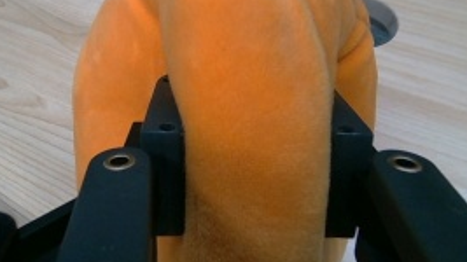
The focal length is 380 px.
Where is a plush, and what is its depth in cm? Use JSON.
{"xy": [231, 14], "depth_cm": 6.9}
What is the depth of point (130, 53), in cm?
11.7
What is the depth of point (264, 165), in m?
0.069
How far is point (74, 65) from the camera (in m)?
0.274
